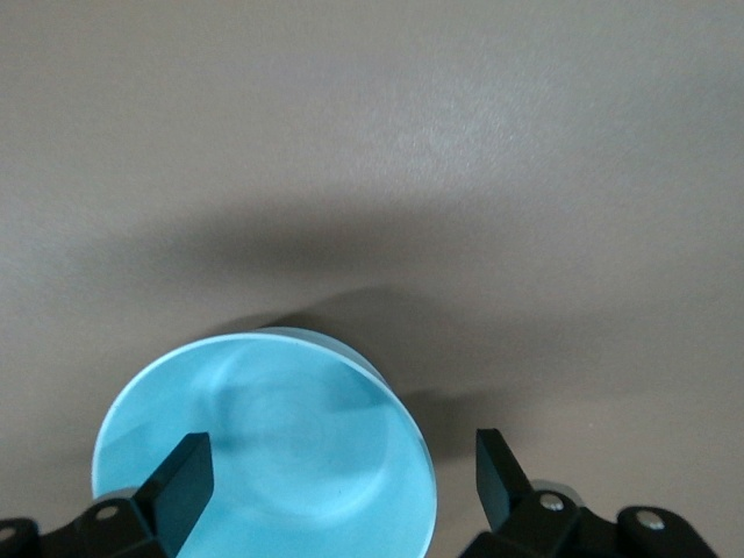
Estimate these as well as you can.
Estimate the straight-line distance from the gripper tips to the blue bowl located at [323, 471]. Use a full sentence.
=> From the fingertips, the distance to the blue bowl comes to 0.048 meters.
